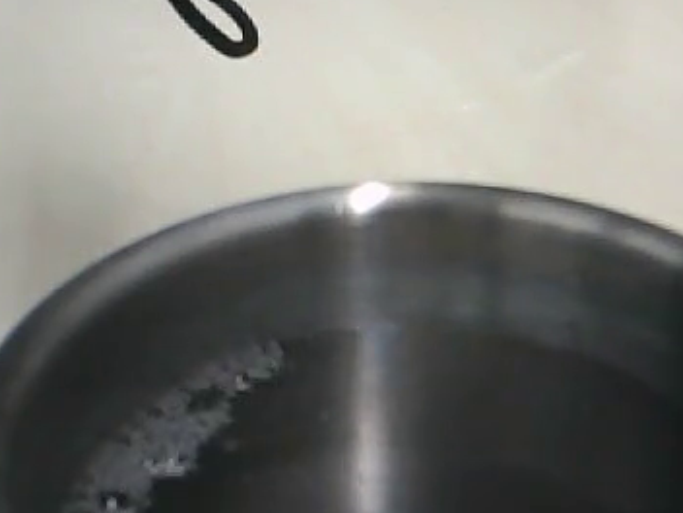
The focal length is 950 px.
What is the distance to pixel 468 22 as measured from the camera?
1.477 feet

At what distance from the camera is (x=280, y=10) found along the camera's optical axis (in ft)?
1.548

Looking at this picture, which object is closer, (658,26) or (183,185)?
(183,185)

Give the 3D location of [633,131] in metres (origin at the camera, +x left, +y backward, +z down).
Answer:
(-0.102, -0.331, -0.044)

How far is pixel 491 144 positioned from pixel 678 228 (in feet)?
0.252

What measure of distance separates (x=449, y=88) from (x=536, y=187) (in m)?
0.092

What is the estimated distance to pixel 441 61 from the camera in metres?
0.402

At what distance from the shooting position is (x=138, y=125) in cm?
34.4

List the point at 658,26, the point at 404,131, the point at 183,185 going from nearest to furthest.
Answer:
the point at 183,185
the point at 404,131
the point at 658,26

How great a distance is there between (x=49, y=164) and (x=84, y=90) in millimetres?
70

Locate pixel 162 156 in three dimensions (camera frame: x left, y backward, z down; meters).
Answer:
(0.059, -0.320, -0.033)

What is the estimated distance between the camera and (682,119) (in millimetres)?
339

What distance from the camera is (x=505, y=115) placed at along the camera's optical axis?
346 millimetres

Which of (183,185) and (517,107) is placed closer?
(183,185)

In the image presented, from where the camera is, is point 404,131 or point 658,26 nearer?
point 404,131

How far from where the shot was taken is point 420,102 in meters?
0.359

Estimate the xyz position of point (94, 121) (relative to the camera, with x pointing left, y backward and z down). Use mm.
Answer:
(89, -349, -49)

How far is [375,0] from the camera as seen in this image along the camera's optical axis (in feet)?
1.598

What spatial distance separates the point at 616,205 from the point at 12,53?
0.273 m

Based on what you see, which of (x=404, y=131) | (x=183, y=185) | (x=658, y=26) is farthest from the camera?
(x=658, y=26)

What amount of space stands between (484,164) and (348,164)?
0.145ft

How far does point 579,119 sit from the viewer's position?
0.341 meters

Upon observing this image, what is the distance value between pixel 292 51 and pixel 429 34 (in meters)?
0.066
